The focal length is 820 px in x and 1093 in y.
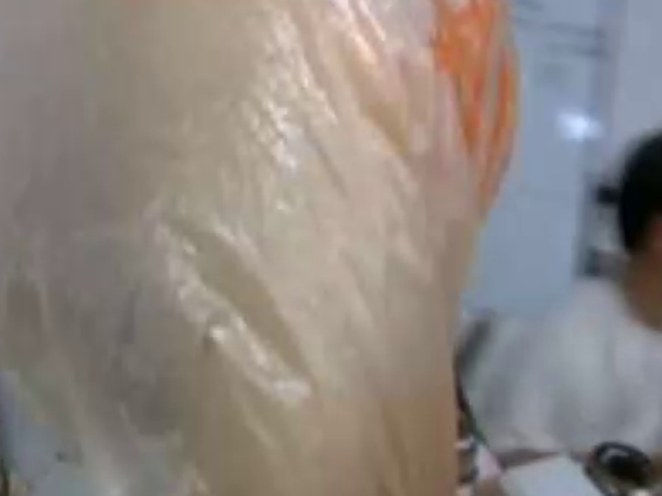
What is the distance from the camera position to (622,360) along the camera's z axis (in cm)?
197.2

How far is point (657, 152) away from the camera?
6.450 ft

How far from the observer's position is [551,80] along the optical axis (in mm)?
3156

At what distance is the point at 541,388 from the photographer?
75.17 inches

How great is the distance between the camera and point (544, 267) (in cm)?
324.1

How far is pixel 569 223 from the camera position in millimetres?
3252

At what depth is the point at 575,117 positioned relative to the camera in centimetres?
320.4

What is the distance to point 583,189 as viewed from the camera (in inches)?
127.97

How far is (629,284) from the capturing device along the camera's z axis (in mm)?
2012
